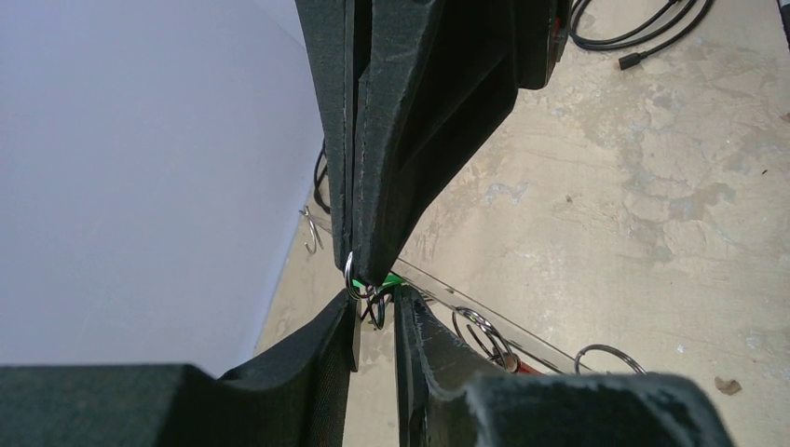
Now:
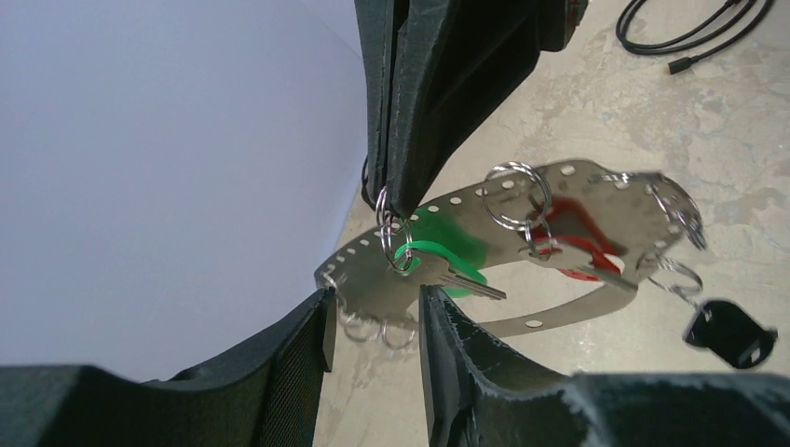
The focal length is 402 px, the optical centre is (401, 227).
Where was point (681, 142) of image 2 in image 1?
[634, 138]
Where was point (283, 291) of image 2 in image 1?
[232, 303]
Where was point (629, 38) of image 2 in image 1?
[579, 34]
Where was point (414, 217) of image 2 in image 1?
moved
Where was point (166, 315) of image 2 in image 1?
[95, 337]
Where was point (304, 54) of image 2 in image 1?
[247, 48]
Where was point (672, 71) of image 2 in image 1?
[622, 66]
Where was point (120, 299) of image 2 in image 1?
[37, 324]
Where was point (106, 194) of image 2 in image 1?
[15, 204]
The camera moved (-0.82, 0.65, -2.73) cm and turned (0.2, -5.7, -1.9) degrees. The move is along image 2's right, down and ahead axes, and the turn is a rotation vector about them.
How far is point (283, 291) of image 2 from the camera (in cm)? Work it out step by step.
In image 1: (232, 303)
Lens distortion: small
Without the rotation = (232, 303) rotated by (-0.2, 5.7, 1.9) degrees = (275, 297)
Parallax in x = 275 − 283 = -8 px, too small to triangulate
Depth ≈ 75.0 cm
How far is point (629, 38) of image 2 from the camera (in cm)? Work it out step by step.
In image 1: (579, 34)
Lens distortion: small
Without the rotation = (579, 34) rotated by (-0.2, 5.7, 1.9) degrees = (636, 33)
Parallax in x = 636 − 629 = 7 px, too small to triangulate
Depth ≈ 52.5 cm
